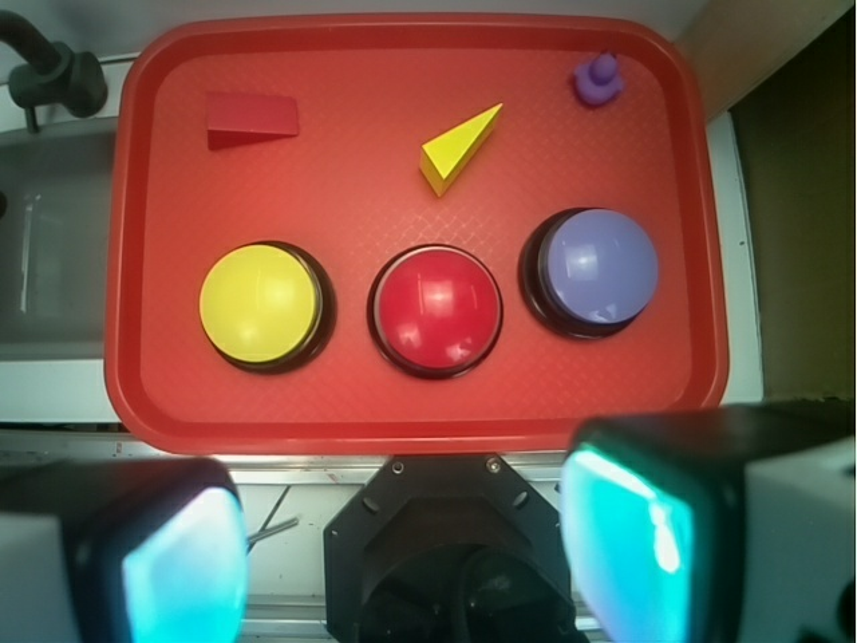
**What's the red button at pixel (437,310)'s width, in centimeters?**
7.9 cm

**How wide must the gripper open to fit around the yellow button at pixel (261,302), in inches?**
2.8 in

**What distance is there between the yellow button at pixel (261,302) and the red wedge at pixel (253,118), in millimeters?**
135 mm

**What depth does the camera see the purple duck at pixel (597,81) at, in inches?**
11.4 in

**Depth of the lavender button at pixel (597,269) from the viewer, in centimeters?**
25.9 cm

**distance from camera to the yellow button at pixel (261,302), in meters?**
0.259 m

